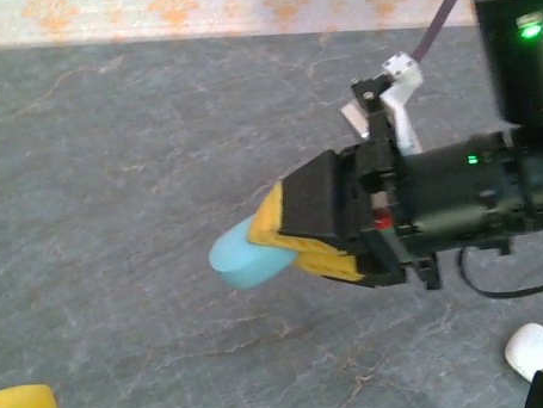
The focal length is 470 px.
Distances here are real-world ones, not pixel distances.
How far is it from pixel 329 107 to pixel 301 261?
0.283 metres

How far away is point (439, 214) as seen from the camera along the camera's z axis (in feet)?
0.773

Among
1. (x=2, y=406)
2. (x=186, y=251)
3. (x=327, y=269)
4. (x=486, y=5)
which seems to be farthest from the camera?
(x=186, y=251)

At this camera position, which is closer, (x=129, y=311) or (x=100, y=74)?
(x=129, y=311)

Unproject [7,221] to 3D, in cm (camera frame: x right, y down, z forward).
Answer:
(-23.1, 1.5, 41.5)

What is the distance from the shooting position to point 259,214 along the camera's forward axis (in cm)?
28.2

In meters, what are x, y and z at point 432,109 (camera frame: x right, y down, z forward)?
(0.192, -0.113, 0.558)

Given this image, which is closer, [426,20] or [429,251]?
[429,251]

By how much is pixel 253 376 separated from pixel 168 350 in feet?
0.220

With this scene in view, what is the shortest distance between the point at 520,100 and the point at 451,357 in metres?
0.235

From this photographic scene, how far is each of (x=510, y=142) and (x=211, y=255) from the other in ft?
0.607

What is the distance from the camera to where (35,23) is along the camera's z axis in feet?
1.855

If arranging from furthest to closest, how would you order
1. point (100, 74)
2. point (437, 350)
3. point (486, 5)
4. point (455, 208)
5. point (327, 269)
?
point (100, 74)
point (437, 350)
point (327, 269)
point (455, 208)
point (486, 5)

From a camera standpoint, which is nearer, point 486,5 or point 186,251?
point 486,5

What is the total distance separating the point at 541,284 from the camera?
0.412m

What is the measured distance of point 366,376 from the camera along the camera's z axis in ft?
1.145

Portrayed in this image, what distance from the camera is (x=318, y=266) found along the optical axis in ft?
0.991

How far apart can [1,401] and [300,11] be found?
0.627 metres

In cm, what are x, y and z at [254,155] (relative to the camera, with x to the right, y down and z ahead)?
(-1.7, -4.9, 48.6)

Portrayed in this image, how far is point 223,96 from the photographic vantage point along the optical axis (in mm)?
542

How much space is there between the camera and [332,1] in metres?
0.629

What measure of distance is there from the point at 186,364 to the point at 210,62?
1.227 feet

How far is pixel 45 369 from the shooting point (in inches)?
13.24
